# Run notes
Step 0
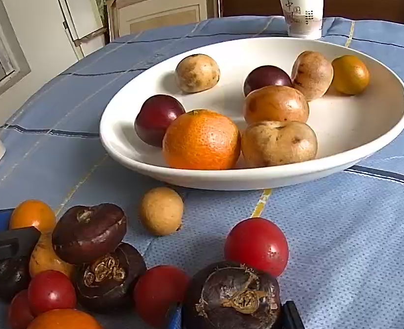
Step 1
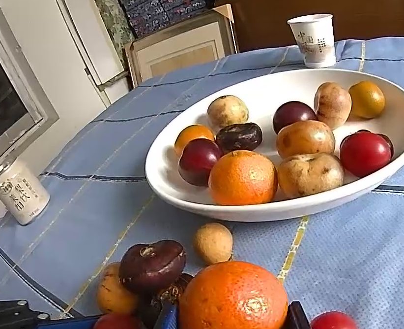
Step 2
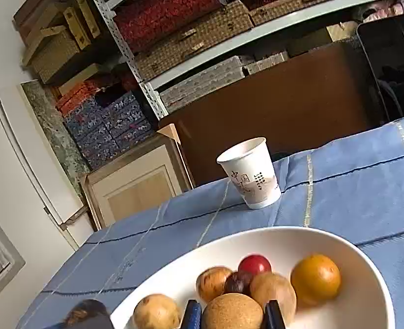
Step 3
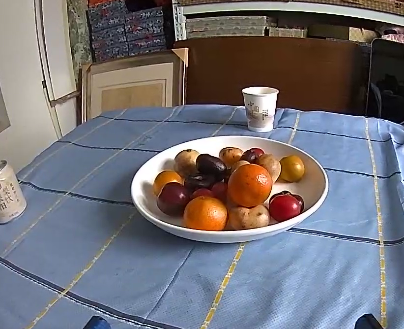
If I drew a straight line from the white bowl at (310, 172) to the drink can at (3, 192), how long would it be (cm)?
47.2

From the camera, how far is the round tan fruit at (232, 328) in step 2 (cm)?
10.2

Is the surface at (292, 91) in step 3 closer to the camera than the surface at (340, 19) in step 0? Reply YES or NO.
NO

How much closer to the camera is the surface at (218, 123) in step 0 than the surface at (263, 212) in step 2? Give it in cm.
22.9

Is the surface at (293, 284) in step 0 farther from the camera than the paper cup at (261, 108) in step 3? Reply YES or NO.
NO

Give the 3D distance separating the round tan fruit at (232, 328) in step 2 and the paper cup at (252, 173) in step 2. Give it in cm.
31.0

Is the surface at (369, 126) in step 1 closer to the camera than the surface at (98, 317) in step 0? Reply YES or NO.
NO

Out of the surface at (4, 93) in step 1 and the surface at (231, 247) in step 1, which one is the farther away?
surface at (4, 93) in step 1

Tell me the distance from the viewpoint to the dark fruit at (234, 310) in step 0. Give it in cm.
10.2

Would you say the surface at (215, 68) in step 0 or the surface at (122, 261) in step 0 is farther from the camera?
surface at (215, 68) in step 0

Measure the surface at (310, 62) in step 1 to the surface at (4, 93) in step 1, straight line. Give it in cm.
141.7

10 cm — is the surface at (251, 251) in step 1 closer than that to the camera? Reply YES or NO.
NO

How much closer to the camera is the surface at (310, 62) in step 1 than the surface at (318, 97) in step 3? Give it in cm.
85.9

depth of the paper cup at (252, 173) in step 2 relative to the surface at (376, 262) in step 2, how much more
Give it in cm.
18.7

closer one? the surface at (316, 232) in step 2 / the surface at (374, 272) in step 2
surface at (374, 272) in step 2

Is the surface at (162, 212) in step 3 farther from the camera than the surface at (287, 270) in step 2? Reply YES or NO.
YES

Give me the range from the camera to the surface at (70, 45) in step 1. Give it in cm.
143.3

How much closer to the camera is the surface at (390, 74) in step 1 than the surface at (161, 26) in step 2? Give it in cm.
79.8

